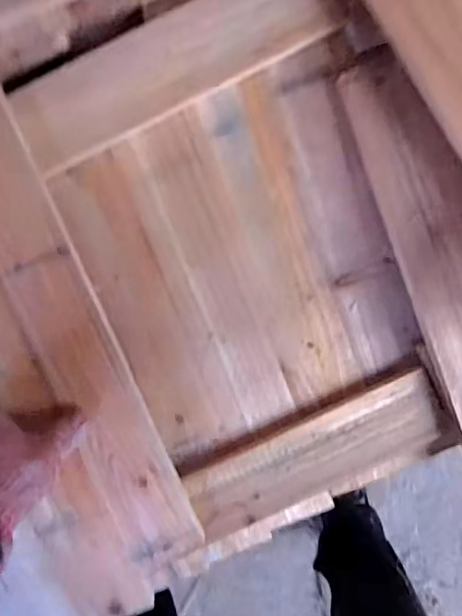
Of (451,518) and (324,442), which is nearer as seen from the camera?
(324,442)

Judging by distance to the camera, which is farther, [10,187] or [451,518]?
[451,518]

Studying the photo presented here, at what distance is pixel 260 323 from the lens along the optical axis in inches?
21.35

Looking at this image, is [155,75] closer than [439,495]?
Yes

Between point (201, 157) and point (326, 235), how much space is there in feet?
0.458

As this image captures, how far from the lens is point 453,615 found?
1.051 m

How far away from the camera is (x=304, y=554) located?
39.17 inches

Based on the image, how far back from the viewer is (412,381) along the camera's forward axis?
54.2 cm

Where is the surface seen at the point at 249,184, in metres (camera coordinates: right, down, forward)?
(0.017, -0.116, 0.519)

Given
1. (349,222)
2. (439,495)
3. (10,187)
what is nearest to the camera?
(10,187)

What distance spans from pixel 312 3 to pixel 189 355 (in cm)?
34.0

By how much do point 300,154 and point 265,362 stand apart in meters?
0.203

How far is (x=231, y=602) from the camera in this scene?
1026 millimetres

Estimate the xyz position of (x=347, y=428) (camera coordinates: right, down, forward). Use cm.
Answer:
(11.5, 12.0, 54.0)

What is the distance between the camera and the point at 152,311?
53.3 centimetres

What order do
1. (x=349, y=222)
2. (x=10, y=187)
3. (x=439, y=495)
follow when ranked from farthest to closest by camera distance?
(x=439, y=495), (x=349, y=222), (x=10, y=187)

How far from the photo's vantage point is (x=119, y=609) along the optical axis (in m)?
0.525

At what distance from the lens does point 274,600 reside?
3.335ft

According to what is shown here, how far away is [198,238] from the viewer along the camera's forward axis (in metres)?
0.527

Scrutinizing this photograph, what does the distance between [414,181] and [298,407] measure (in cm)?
23.7

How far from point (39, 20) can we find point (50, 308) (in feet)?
0.784

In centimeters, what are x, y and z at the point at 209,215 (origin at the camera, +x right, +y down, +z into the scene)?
(-2.1, -8.8, 52.3)

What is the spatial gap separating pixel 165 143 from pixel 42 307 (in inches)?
7.48
